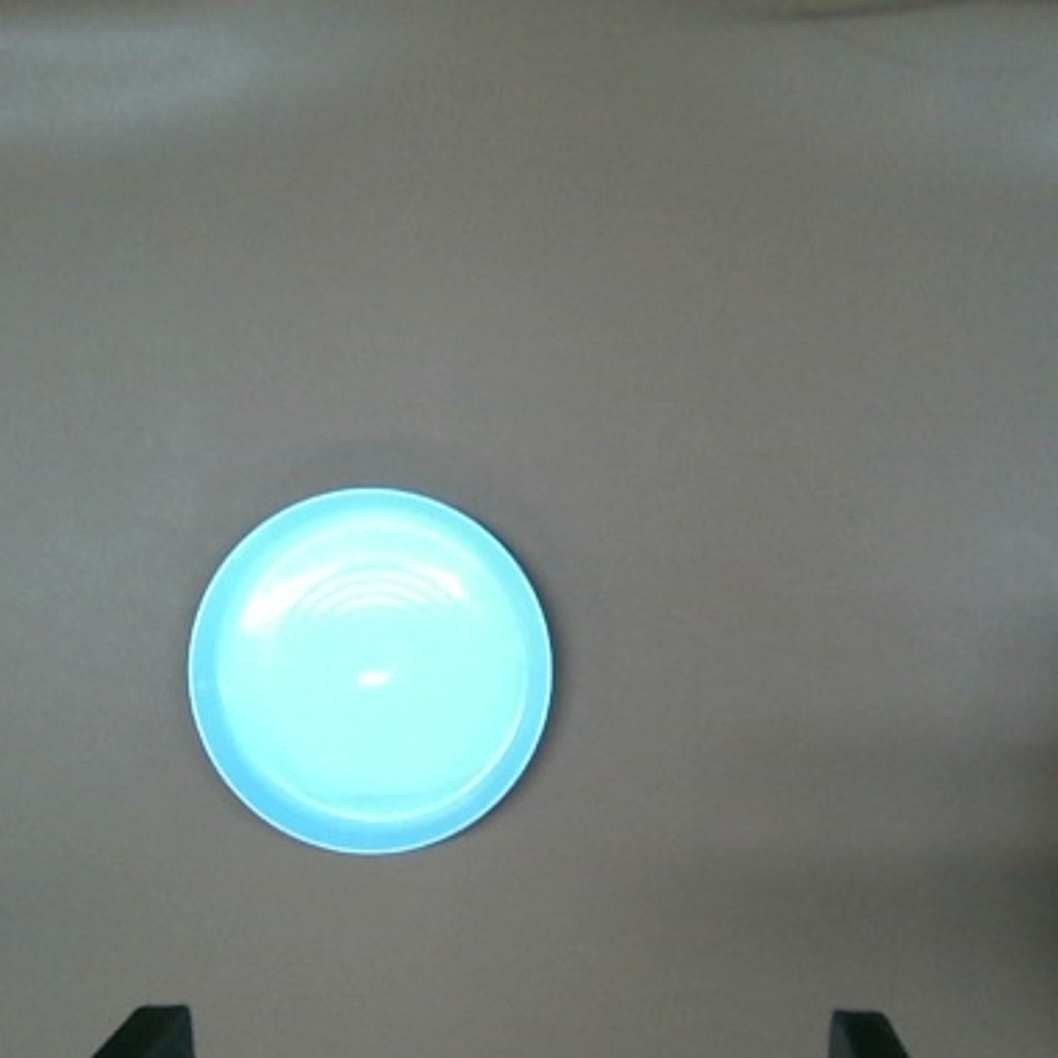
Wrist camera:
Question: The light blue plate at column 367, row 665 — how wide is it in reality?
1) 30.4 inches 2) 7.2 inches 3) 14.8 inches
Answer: 2) 7.2 inches

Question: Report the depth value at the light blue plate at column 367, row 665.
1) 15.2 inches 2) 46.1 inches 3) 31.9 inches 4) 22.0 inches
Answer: 4) 22.0 inches

